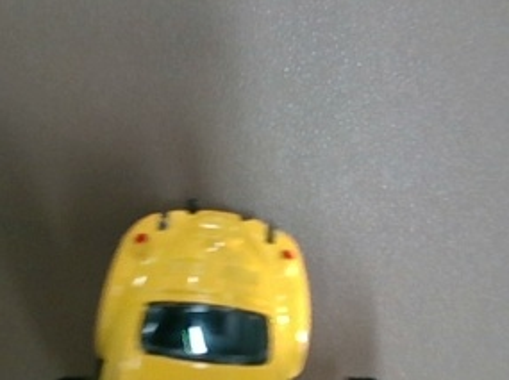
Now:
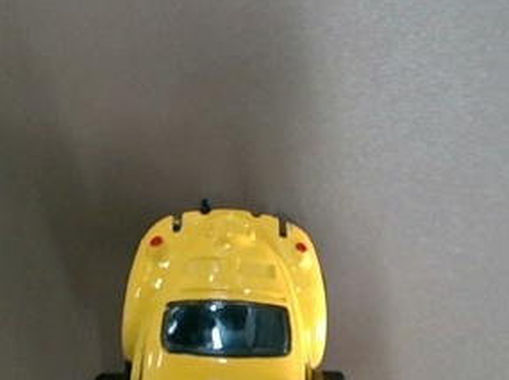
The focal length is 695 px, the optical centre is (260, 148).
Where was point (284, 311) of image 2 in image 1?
moved
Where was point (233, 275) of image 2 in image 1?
moved
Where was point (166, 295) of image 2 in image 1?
moved
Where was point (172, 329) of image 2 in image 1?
moved
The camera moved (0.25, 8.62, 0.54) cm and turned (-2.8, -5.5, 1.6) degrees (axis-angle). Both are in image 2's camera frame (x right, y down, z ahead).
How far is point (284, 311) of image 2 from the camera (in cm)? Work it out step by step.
Match in image 1: it moved, so can't triangulate
Depth ≈ 13.5 cm
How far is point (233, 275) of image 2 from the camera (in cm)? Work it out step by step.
Match in image 1: it moved, so can't triangulate
Depth ≈ 13.8 cm
